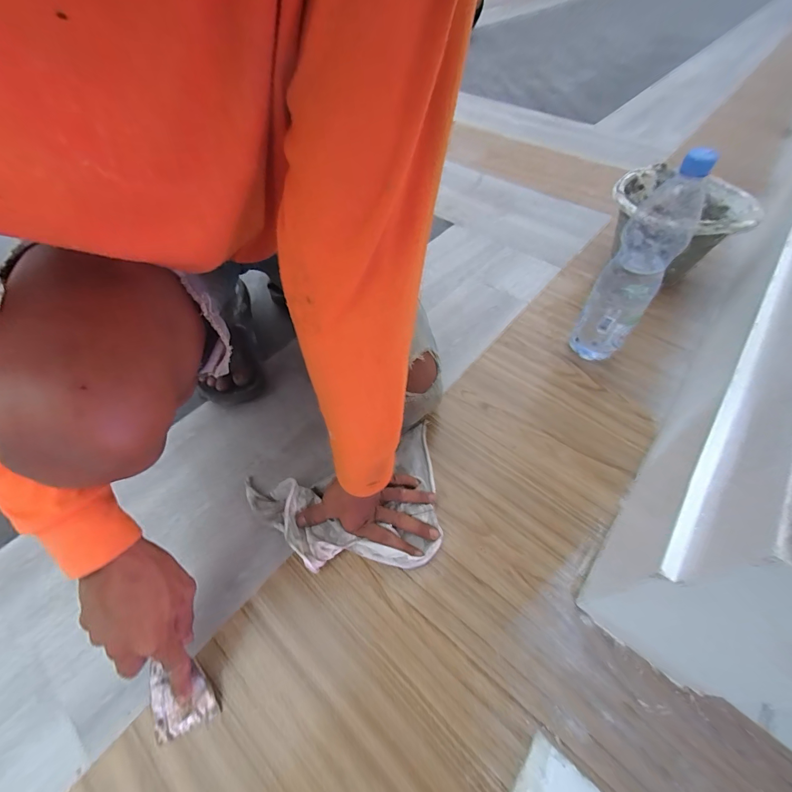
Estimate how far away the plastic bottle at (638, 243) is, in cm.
56.2
